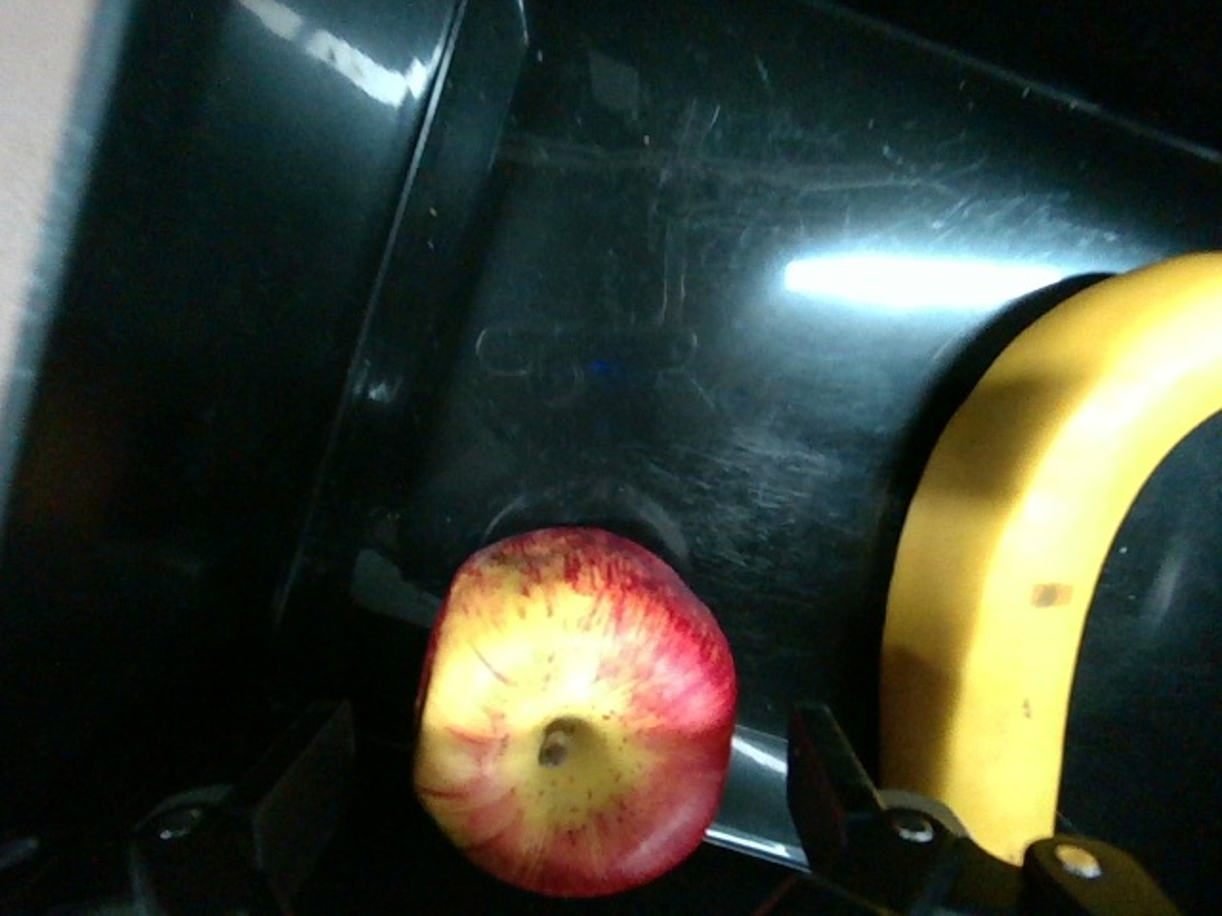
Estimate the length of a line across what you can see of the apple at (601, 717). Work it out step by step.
Real size ≈ 6.0 cm
Edge pixels: (422, 682), (730, 743)
Size in pixels = √((730 - 422)² + (743 - 682)²) = 314 px
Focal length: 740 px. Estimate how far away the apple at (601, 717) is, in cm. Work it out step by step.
Distance from the camera = focal length × real size / size in pixels = 740 × 6.0 / 314 = 14.1 cm
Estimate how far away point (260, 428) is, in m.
0.154
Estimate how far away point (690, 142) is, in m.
0.183
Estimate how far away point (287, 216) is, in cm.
13.5
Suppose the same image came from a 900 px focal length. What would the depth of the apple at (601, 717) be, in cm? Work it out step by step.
Distance from the camera = focal length × real size / size in pixels = 900 × 6.0 / 314 = 17.2 cm
